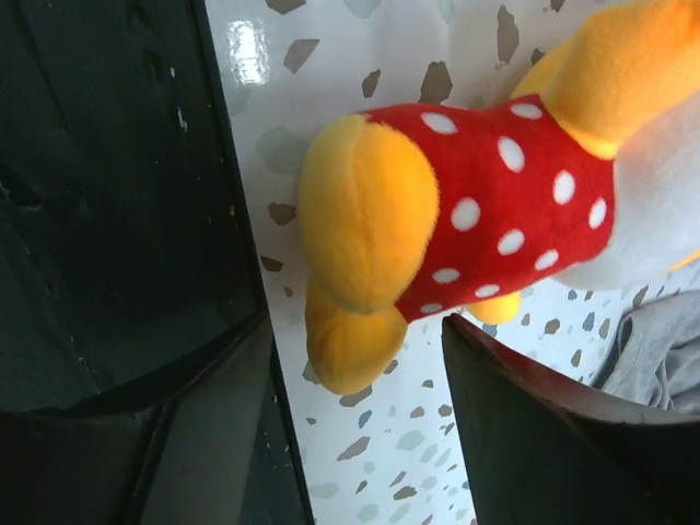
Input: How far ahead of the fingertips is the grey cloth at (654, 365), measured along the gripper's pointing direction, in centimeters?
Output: 8.4 centimeters
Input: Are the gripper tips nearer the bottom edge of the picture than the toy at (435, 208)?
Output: yes
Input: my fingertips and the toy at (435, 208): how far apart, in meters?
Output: 0.061 meters
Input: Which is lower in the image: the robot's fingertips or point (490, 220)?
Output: the robot's fingertips
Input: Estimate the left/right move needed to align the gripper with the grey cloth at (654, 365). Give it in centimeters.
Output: right by 24.9 centimeters
